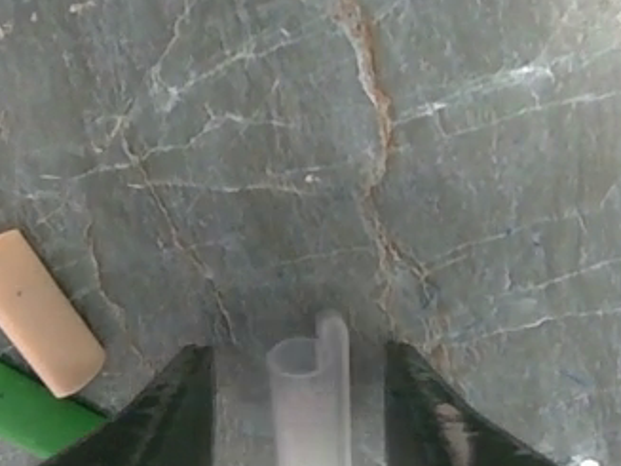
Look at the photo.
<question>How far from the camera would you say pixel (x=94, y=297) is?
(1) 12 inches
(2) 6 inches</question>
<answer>(2)</answer>
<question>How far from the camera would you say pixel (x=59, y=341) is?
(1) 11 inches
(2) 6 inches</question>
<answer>(2)</answer>
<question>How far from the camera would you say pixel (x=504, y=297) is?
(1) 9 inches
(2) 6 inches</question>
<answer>(2)</answer>
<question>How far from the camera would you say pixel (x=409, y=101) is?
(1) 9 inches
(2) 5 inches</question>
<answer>(2)</answer>
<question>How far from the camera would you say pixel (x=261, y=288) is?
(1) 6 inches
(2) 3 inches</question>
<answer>(1)</answer>
